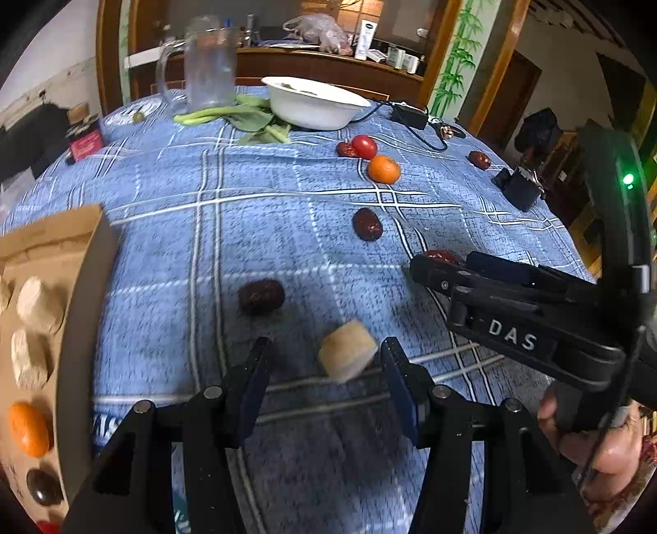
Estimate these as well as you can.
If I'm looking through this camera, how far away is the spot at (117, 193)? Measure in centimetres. 16.9 cm from the camera.
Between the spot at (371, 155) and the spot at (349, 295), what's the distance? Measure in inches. Roughly 7.2 in in a straight line.
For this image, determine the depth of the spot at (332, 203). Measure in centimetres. Its depth is about 20.4 cm.
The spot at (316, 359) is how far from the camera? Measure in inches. I'd estimate 5.0 in.
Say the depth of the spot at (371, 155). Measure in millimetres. That's 259 mm.
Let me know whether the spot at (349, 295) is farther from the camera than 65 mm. Yes
